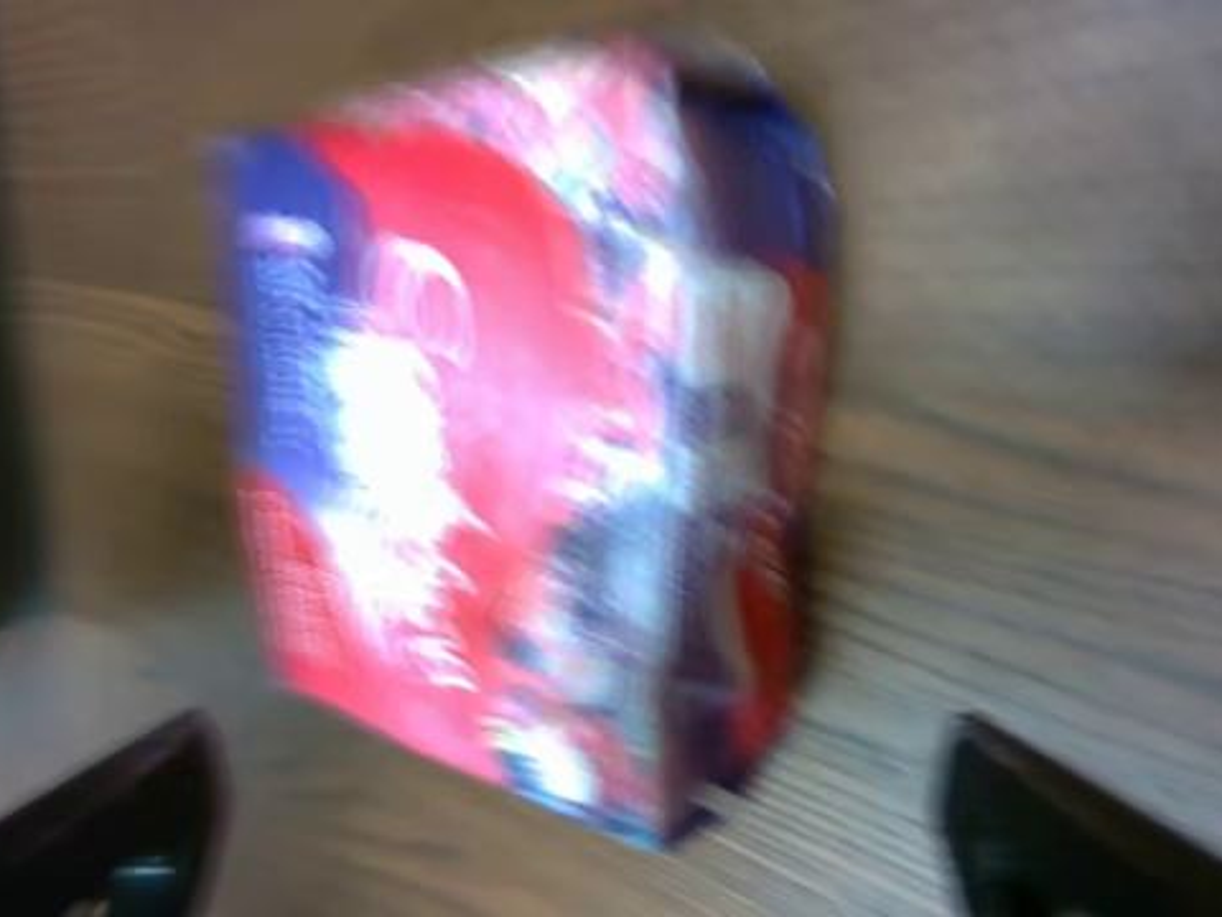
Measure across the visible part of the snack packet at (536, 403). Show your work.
True size ≈ 12.7 cm
Edge pixels: (522, 55), (553, 809)
Apparent size = √((553 − 522)² + (809 − 55)²) = 755 px
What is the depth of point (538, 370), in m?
0.126
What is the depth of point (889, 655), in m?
0.166
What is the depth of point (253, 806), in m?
0.336
